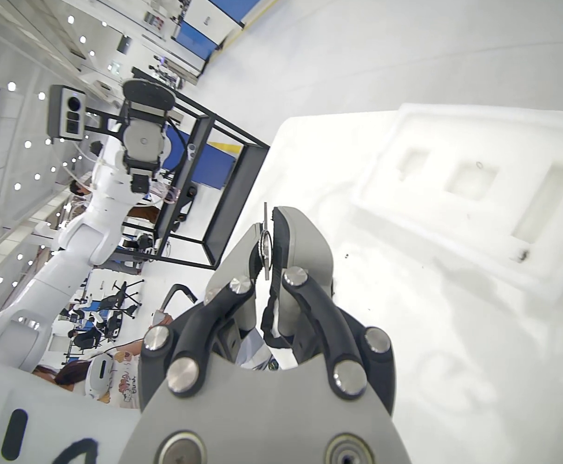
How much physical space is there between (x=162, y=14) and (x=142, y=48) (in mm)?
1104

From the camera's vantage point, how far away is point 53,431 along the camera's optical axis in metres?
0.275

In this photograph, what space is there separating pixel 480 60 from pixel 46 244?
7.361 m

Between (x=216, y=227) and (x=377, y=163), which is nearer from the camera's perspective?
(x=377, y=163)

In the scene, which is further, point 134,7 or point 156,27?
point 156,27

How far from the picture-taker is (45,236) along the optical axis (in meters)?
4.576

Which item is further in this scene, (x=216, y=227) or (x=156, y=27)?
(x=156, y=27)

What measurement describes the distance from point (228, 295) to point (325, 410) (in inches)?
1.85

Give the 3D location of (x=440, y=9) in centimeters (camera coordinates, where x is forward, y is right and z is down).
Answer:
(103.0, 86.0, -119.0)

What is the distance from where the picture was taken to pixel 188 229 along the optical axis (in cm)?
331.2

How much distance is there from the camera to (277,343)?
50.6 centimetres

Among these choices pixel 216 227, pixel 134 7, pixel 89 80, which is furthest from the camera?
pixel 89 80

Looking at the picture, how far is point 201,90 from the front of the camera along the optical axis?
484.3 cm

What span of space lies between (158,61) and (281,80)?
4473 mm

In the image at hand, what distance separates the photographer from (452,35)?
968mm

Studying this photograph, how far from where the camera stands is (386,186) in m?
0.387

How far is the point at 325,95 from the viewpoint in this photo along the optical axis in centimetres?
157.8

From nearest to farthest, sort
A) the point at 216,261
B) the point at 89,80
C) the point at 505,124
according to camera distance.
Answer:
the point at 505,124 → the point at 216,261 → the point at 89,80

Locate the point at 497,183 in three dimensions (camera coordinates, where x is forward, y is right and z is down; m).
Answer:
(0.277, 0.282, -0.062)

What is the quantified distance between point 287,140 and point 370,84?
0.980m

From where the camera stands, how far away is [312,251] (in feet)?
0.323

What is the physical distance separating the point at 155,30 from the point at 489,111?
5955 millimetres

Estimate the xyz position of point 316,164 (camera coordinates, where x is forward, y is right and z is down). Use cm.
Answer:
(58.7, 8.8, -18.2)
